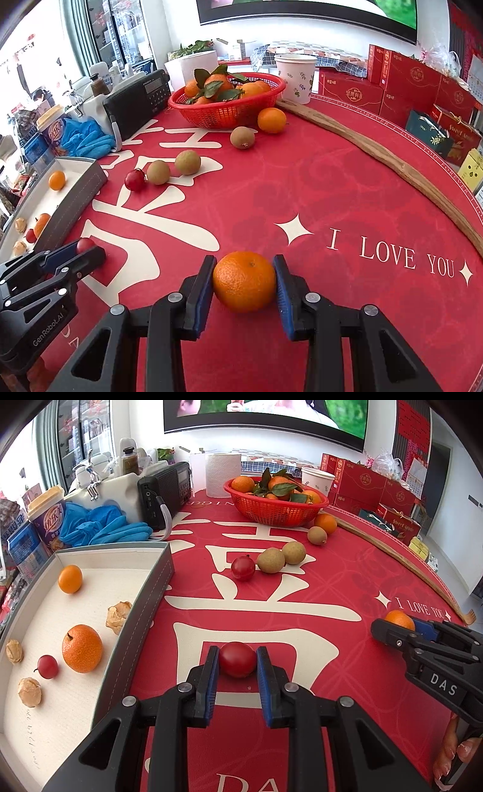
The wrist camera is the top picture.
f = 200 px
* **camera-to-wooden stick near (385, 161) distance:** 7.0in
* **camera distance the point at (406, 182) minus the point at (135, 299):** 1.7in
* **depth at the point at (277, 80):** 10.3in
* **the point at (100, 177) vs the point at (370, 255) nearer:** The point at (370, 255)
* **larger camera distance the point at (176, 326) or the point at (256, 179):** The point at (256, 179)
* **dist the wooden stick near (385, 161) to the point at (370, 255):** 4.9in
